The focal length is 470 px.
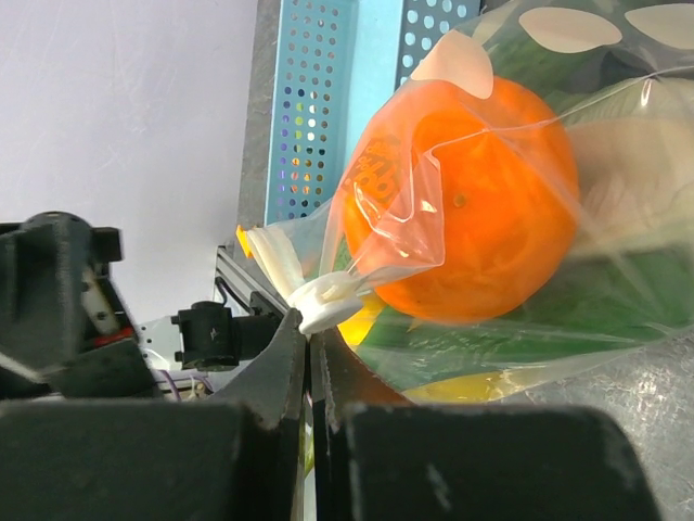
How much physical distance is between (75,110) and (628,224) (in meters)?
0.805

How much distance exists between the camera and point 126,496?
2.9 centimetres

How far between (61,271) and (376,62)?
39.0cm

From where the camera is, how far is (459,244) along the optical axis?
143 mm

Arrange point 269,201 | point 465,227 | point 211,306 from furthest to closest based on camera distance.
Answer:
point 211,306 → point 269,201 → point 465,227

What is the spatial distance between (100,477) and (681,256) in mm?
171

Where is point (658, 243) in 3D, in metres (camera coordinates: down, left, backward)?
(-0.005, -0.096, -0.151)

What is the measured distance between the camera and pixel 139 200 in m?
0.812

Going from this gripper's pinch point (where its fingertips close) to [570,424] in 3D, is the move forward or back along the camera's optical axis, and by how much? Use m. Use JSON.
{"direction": "back", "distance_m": 0.114}

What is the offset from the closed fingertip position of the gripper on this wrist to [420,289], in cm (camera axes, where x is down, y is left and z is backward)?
(-0.9, -3.4, 0.6)

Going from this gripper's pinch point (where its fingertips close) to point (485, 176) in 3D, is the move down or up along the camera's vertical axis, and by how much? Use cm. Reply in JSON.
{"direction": "up", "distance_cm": 4.2}

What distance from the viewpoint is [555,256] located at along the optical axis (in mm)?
148

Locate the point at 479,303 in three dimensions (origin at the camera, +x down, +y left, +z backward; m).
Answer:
(0.013, -0.041, -0.148)

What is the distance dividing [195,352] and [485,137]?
0.508 meters

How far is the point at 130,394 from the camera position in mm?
264

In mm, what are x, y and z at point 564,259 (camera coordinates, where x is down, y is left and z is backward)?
(0, -67, -150)

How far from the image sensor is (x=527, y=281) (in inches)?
5.81

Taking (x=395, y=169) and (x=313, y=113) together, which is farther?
(x=313, y=113)

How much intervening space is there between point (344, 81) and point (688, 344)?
0.406 metres

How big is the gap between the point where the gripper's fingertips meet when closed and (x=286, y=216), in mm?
386

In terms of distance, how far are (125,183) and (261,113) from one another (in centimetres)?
27.6

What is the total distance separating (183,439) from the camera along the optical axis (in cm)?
3.2

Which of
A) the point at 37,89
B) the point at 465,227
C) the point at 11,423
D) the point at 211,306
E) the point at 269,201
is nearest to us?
the point at 11,423

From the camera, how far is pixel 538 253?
145 mm

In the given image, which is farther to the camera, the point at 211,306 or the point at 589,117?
the point at 211,306

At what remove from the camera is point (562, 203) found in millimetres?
144
